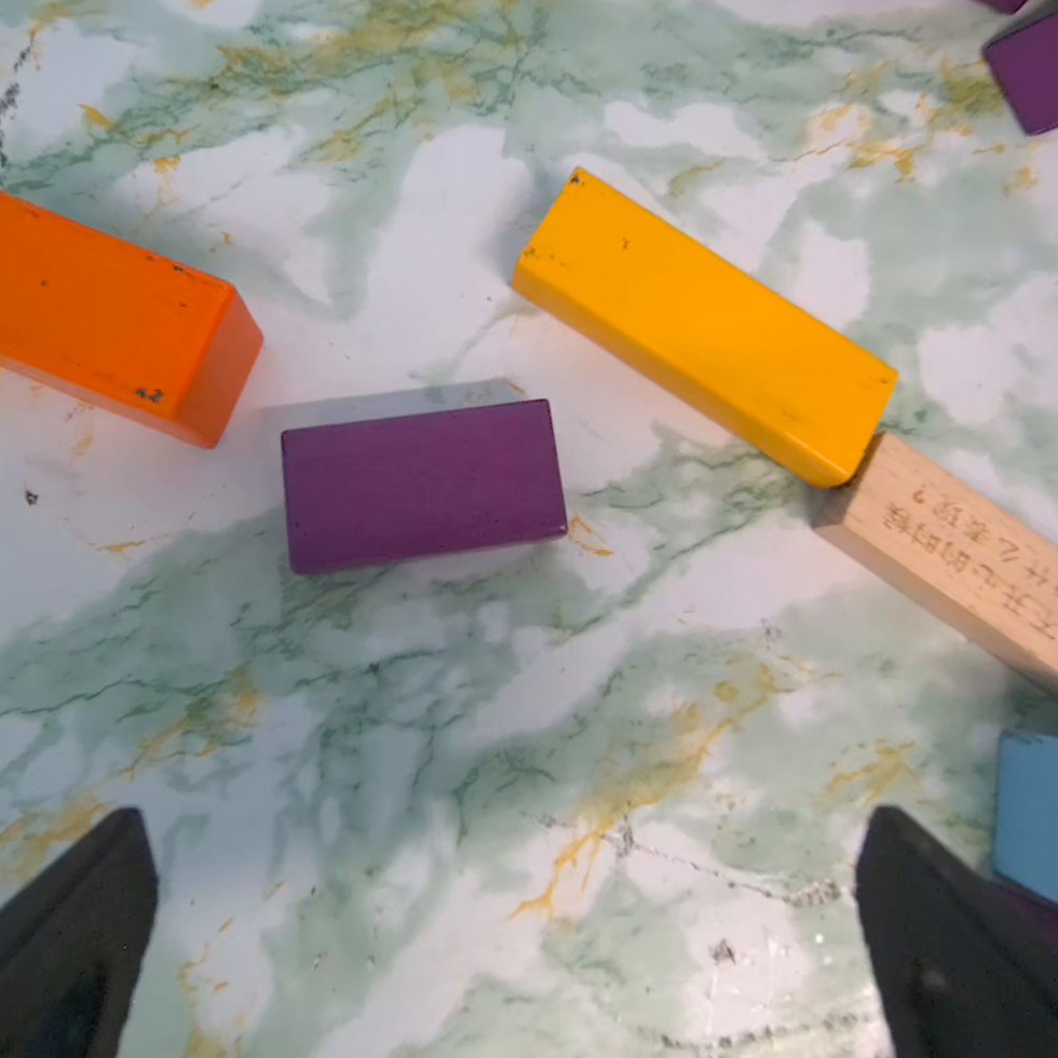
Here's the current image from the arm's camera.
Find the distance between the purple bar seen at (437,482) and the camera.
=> 15.7 centimetres
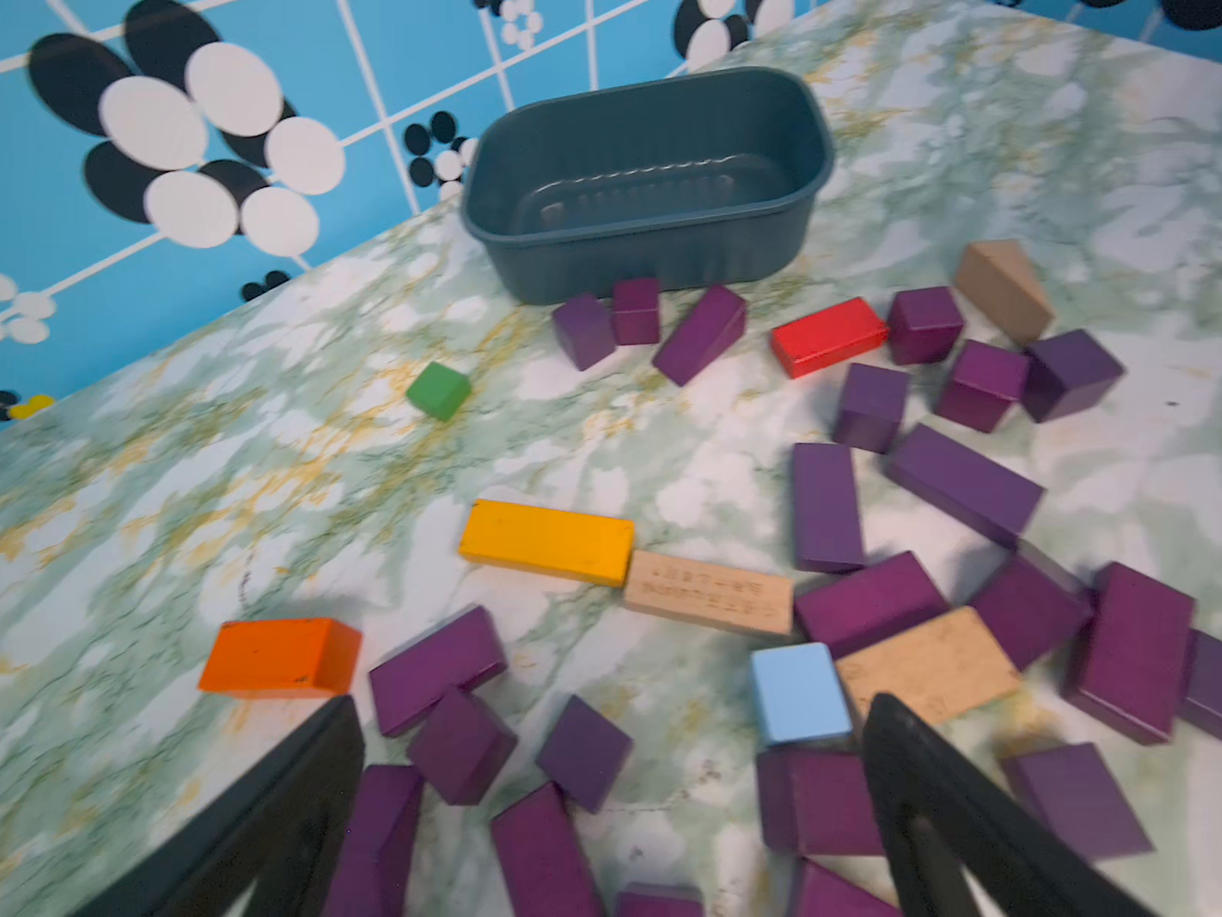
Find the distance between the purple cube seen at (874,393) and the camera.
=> 26.4 centimetres
